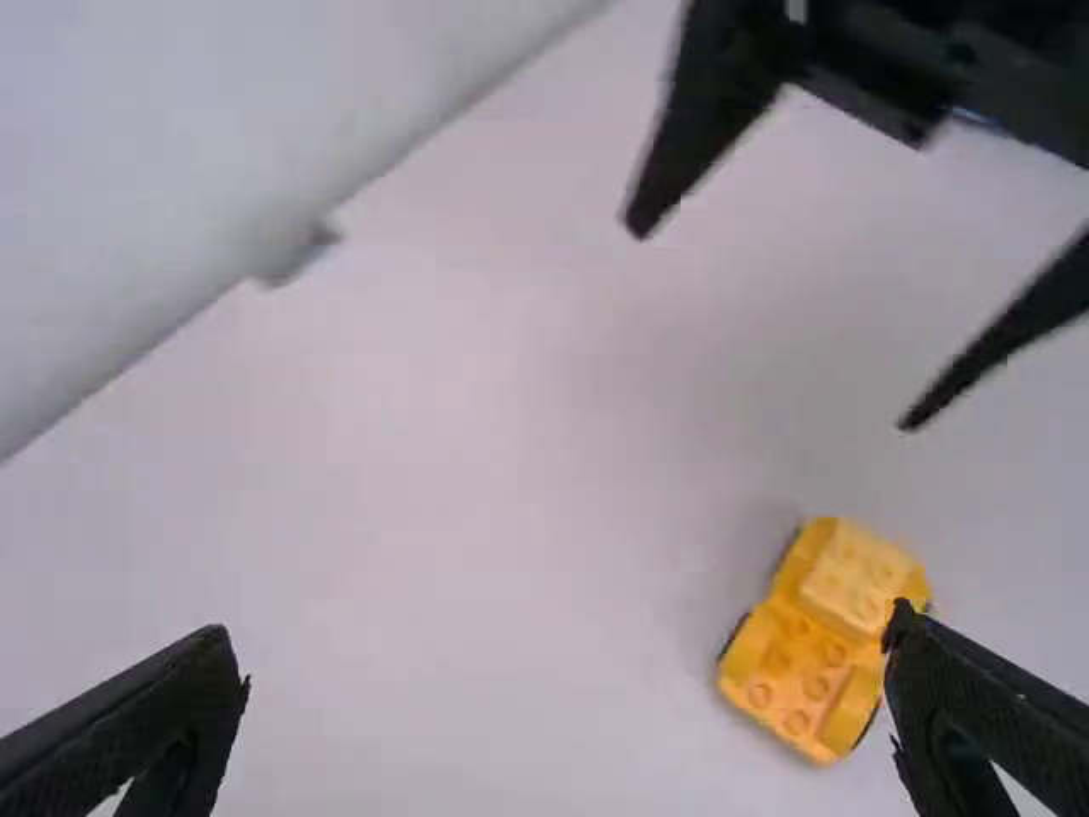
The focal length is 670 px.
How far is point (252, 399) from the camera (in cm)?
40.3
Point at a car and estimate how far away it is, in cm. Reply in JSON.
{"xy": [803, 659], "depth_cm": 26.7}
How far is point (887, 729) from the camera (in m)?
0.27
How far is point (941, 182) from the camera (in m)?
0.44
